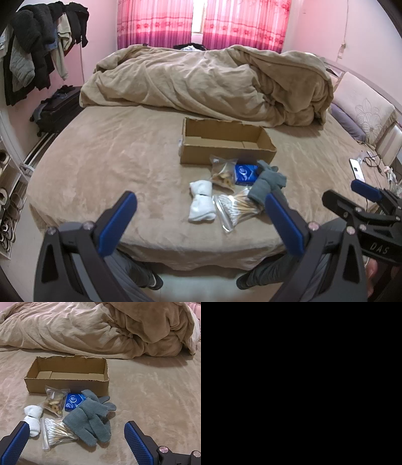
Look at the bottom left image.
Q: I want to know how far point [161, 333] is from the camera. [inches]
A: ~19.5 inches
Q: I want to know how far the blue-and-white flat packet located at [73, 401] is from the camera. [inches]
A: ~14.2 inches
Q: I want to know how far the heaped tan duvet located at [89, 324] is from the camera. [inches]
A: ~20.1 inches
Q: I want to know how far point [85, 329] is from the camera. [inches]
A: ~20.4 inches
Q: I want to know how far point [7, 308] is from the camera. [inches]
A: ~23.9 inches
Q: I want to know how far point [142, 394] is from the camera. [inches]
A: ~17.0 inches
